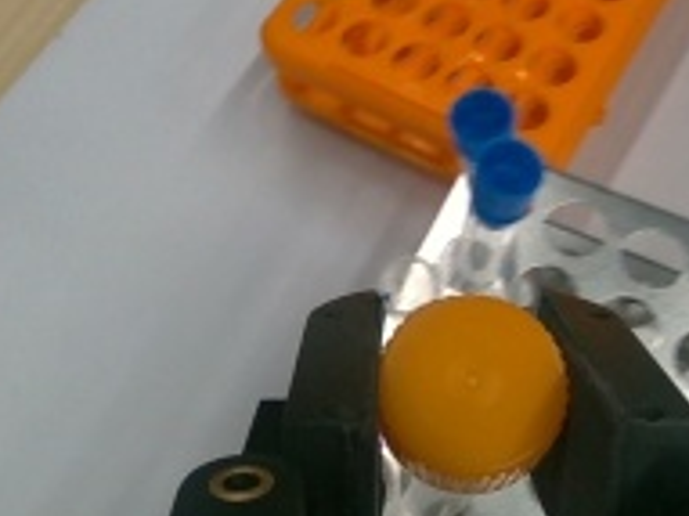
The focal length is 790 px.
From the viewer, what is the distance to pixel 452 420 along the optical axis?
0.266 feet

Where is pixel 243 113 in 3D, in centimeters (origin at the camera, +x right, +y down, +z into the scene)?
(-4.3, -6.3, 35.0)

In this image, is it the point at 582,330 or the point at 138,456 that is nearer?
the point at 582,330

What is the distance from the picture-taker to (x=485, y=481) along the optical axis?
0.274ft

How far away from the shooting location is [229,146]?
1.125 feet

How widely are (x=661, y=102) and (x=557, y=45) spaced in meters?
0.072

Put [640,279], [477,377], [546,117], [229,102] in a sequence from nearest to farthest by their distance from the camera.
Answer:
[477,377] < [640,279] < [546,117] < [229,102]

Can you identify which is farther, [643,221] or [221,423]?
[221,423]

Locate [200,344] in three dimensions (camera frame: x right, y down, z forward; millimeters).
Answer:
(-55, 34, 304)

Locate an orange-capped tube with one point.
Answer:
[474,391]

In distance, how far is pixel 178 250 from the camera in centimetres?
32.3

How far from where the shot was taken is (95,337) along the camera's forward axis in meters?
0.310

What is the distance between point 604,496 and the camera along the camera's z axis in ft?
0.243

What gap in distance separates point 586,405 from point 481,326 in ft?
0.046

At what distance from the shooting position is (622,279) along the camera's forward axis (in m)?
0.218

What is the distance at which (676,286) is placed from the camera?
0.215 metres

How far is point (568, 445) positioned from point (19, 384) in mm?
267
